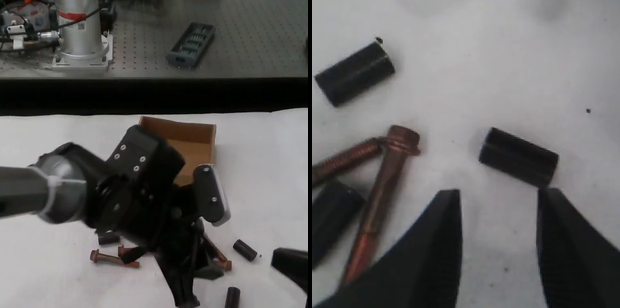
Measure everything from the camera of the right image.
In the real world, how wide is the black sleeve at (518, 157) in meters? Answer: 0.017
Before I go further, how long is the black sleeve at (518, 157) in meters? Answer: 0.034
